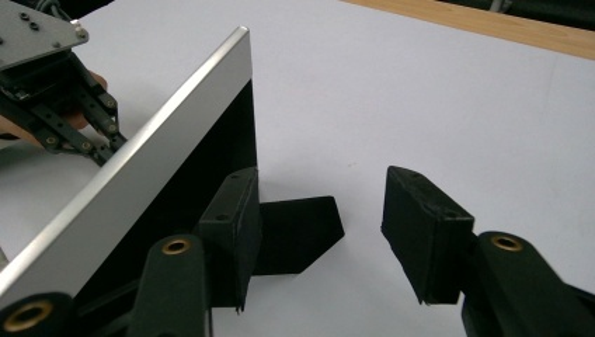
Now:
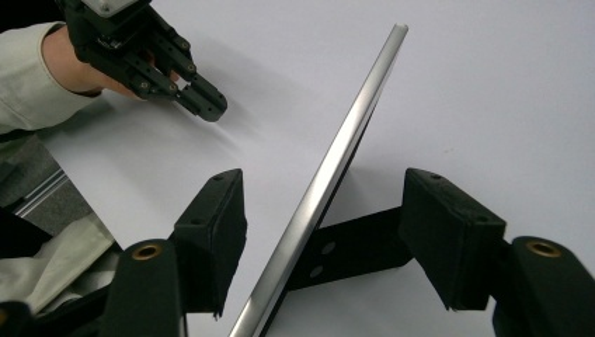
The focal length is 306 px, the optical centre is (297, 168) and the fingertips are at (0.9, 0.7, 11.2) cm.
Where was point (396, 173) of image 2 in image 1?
[302, 186]
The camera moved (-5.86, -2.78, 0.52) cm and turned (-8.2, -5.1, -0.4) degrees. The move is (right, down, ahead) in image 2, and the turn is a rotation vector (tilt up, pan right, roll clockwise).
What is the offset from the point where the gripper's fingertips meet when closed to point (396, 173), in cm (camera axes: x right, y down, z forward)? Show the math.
Same point in image 1: (302, 186)
Lens distortion: small
With the camera's turn undone = (302, 186) rotated by (8.2, 5.1, 0.4) degrees = (329, 142)
Shift in x = 329 − 396 = -67 px
Pixels from centre = 329 − 297 = 32 px
Depth = (focal length × move right − pixels from centre × move ahead) / shift = (306 × (-5.86) − 32 × 0.52) / (-67) = (-1793.16 − 16.64) / (-67) = -1809.8 / (-67) = 27.0 cm
Right of the camera = (x − centre x) × depth / focal length = (396 − 297) × 27.0 / 306 = 8.7 cm
Down from the camera = (y − centre y) × depth / focal length = (173 − 168) × 27.0 / 306 = 0.4 cm
From the fingertips = (right, down, depth) − fingertips = (8.7, 0.4, 27.0) − (0.9, 0.7, 11.2) = (7.8, -0.3, 15.8) cm
If I closed now, would that point be between the fingertips? no
